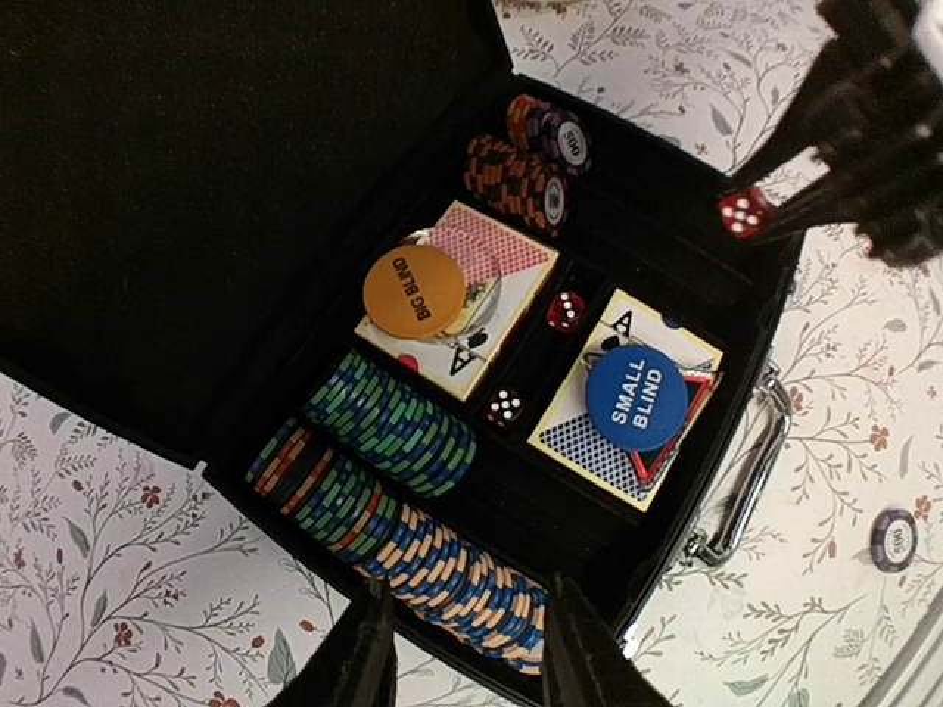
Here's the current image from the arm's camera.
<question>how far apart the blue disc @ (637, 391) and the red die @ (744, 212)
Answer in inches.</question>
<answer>That's roughly 3.6 inches.</answer>
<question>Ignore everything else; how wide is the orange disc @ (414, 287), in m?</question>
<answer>Close to 0.048 meters.</answer>
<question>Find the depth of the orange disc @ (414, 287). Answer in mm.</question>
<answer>233 millimeters from the camera.</answer>
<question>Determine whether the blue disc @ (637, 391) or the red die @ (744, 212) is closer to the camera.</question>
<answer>It's the red die.</answer>
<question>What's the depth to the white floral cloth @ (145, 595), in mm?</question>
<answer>It's roughly 224 millimeters from the lens.</answer>
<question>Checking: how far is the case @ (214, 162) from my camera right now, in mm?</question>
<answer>Estimated at 179 millimeters.</answer>
